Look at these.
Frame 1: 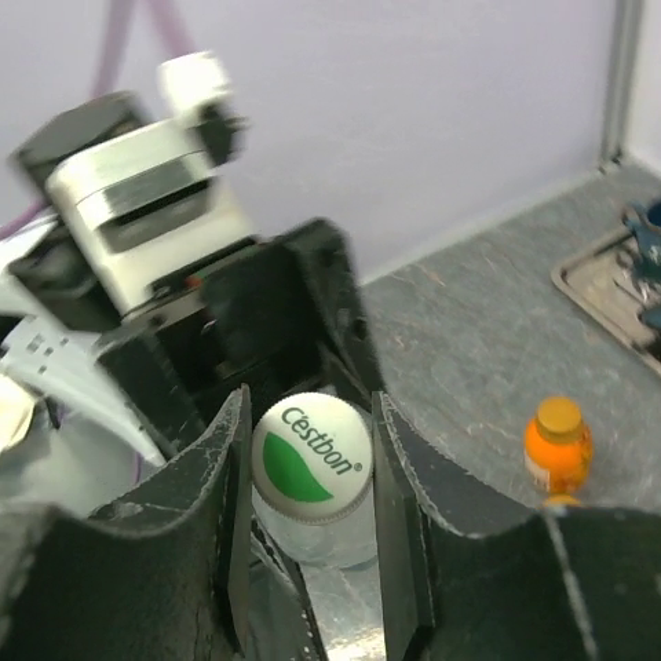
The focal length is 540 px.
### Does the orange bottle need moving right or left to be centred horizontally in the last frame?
Left.

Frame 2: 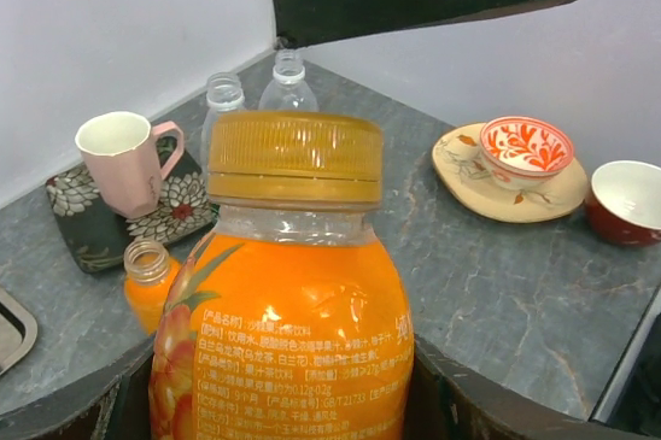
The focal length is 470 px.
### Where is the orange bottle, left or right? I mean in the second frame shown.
Left.

